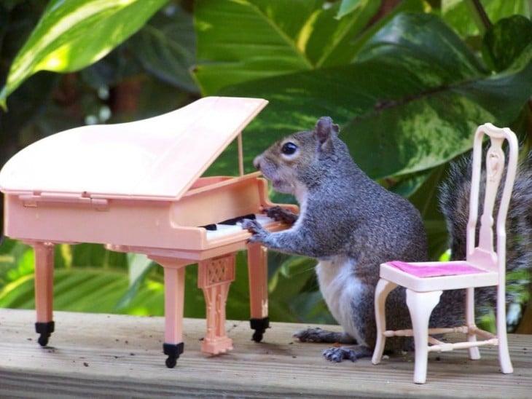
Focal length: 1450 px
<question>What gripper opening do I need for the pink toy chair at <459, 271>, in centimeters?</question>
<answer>Something like 8.2cm.</answer>
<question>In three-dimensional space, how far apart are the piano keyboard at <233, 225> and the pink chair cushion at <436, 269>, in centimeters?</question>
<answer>That's roughly 15.2cm.</answer>
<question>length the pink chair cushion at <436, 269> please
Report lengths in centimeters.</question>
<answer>That's around 6.7cm.</answer>
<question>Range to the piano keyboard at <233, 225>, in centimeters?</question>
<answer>I'd say 104.2cm.</answer>
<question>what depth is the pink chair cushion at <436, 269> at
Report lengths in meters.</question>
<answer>The camera is 0.987m from the pink chair cushion at <436, 269>.</answer>
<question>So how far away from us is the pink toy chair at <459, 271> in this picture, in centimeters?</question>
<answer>I'd estimate 98.4cm.</answer>
